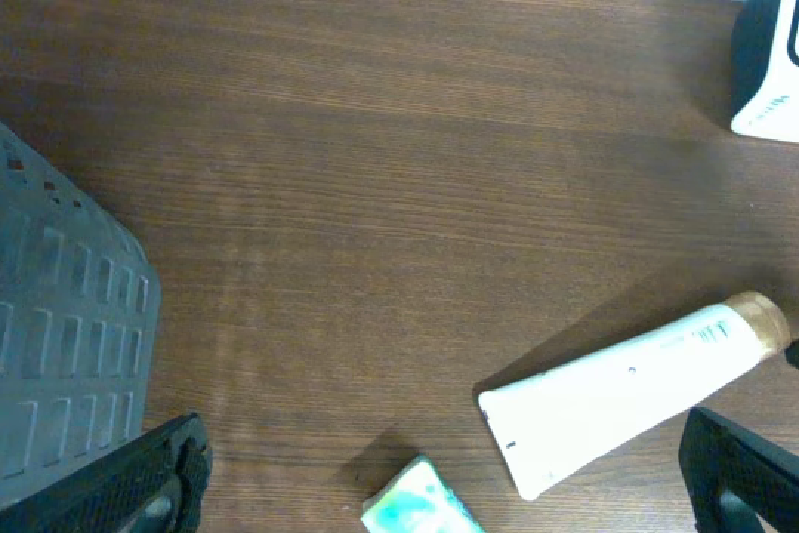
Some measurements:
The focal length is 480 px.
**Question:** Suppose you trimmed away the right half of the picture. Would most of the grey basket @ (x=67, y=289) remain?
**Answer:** Yes.

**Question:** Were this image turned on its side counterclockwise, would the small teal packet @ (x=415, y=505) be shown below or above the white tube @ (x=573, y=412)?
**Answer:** Below.

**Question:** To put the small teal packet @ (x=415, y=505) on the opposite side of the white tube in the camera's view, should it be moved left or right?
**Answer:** Right.

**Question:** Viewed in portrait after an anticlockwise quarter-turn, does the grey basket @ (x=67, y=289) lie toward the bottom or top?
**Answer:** Bottom.

